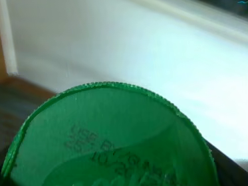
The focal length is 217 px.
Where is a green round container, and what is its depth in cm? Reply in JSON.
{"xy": [110, 142], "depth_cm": 6.6}
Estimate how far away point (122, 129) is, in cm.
6.8
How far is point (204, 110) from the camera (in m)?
0.540
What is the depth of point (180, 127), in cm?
7.0
